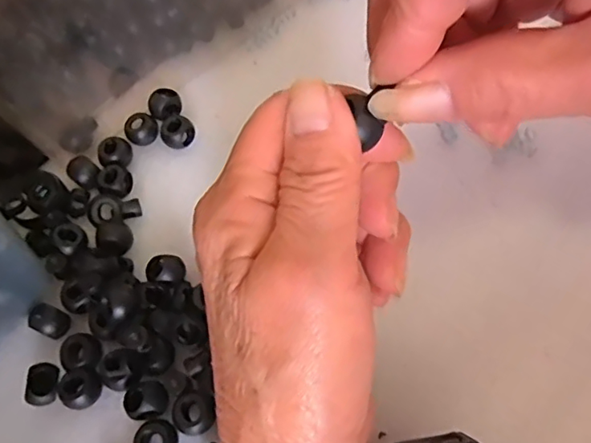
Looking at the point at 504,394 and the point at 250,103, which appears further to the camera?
the point at 250,103

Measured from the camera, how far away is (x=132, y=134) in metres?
0.332

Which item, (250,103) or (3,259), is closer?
(3,259)

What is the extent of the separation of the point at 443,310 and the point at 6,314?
0.214m

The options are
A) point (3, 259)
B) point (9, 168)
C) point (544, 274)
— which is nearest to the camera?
point (3, 259)

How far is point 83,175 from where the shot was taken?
320 mm

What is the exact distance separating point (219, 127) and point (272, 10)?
9.4 cm

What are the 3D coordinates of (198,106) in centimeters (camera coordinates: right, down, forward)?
(-5.9, -7.1, 34.2)

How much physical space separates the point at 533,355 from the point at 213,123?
216mm

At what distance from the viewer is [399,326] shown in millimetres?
265

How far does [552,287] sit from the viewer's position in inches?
10.68

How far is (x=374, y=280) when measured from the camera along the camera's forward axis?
0.203m

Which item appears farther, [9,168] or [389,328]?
[9,168]

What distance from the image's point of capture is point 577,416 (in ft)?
0.805

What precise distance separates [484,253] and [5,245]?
0.732 ft

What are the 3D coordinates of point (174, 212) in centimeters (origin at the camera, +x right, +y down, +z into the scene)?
(-6.9, -0.5, 31.8)

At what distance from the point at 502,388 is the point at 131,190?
221mm

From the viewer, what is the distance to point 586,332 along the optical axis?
0.863 ft

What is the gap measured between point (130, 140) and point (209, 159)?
4.9cm

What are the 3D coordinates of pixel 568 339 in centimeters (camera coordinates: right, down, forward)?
(12.8, 5.6, 26.2)

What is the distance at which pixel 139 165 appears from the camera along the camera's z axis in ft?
1.072

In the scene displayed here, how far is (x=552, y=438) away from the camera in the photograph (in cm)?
24.2

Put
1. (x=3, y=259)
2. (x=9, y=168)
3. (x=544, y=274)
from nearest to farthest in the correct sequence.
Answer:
1. (x=3, y=259)
2. (x=544, y=274)
3. (x=9, y=168)
